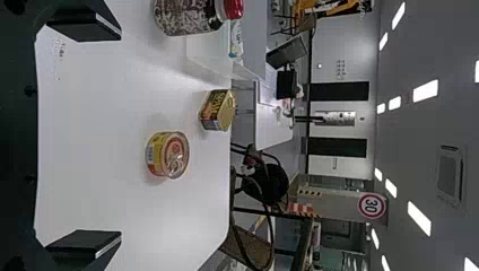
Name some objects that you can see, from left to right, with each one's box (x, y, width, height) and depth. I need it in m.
- white desk: [35, 1, 195, 270], 0.294 m
- yellow round tin can: [146, 132, 44, 46], 0.378 m
- glass jar with red lid: [153, 0, 91, 36], 0.365 m
- black office chair: [219, 143, 70, 128], 1.845 m
- white desk: [234, 80, 60, 70], 1.543 m
- black computer monitor: [267, 36, 41, 33], 1.358 m
- black office chair: [270, 12, 49, 24], 4.390 m
- speed limit sign: [358, 193, 28, 26], 4.448 m

